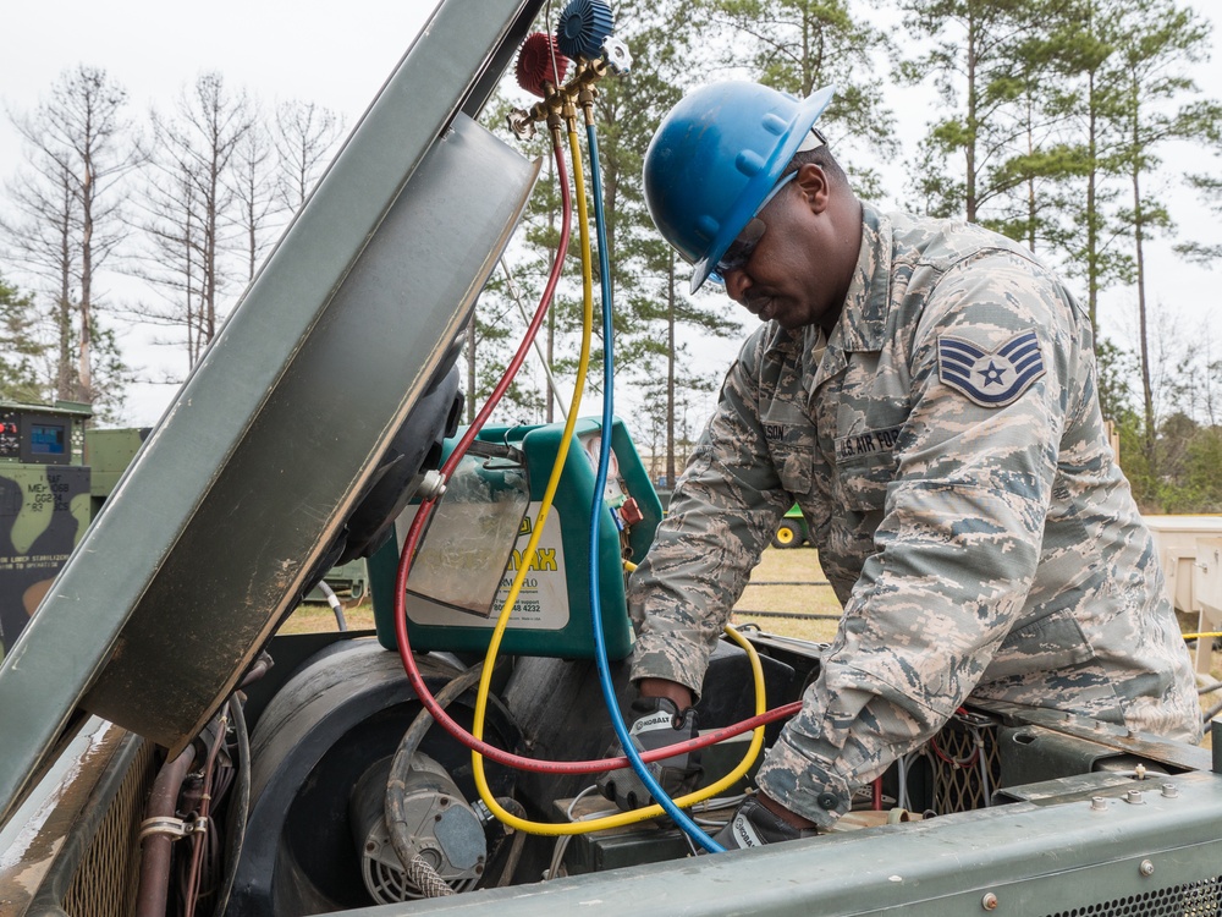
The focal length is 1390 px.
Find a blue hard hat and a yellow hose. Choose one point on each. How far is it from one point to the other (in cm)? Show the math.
Blue hard hat: pixel (722, 163), depth ≈ 155.2 cm
Yellow hose: pixel (524, 570), depth ≈ 151.0 cm
Offset across the image ≈ 50.2 cm
Depth offset = 155.2 − 151.0 = 4.2 cm
Distance = √(offset across the image² + depth offset²) = √(50.2² + 4.2²) = 50.4 cm
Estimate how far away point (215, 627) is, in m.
1.035
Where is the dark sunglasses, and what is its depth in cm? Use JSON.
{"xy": [749, 235], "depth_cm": 159.6}
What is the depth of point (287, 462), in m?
1.011
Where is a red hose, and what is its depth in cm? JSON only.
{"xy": [424, 517], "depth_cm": 141.0}
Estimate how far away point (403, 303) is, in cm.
102.6
